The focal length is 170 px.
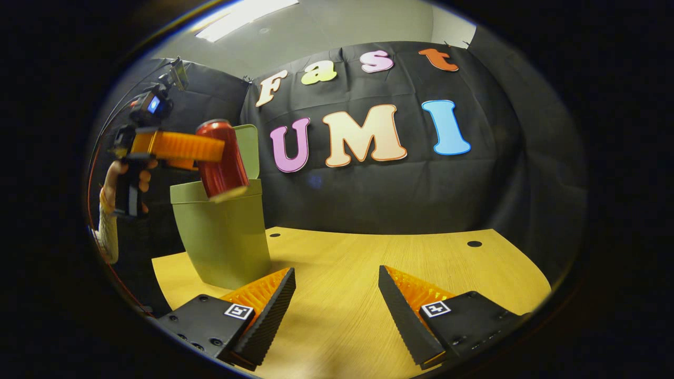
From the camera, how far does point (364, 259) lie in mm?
495

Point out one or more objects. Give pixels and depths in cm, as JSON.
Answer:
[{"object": "bench", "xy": [368, 263], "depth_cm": 46.4}, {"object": "green garbage bin", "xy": [221, 231], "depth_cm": 26.6}]

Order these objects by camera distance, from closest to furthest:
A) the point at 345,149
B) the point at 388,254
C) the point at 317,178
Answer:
the point at 388,254 < the point at 345,149 < the point at 317,178

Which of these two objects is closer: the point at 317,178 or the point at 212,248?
the point at 212,248

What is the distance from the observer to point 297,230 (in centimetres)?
90.7

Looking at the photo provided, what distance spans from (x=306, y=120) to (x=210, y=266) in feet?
2.833

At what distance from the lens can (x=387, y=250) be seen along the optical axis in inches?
21.48

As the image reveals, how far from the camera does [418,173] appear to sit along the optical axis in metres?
0.619

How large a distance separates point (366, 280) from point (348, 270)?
0.078 meters

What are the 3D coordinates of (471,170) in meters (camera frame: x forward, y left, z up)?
(0.511, -0.546, 0.114)

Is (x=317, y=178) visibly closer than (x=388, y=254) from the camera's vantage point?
No

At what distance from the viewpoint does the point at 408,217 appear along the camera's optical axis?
66.3 centimetres

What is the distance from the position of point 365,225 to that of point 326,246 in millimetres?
218

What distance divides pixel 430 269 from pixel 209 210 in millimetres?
551

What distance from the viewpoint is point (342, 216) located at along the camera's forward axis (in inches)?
31.52

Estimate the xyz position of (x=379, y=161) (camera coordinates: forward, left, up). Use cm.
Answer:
(68.3, -17.6, 15.9)

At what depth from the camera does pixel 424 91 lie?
54.9cm

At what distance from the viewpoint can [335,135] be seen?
0.758m
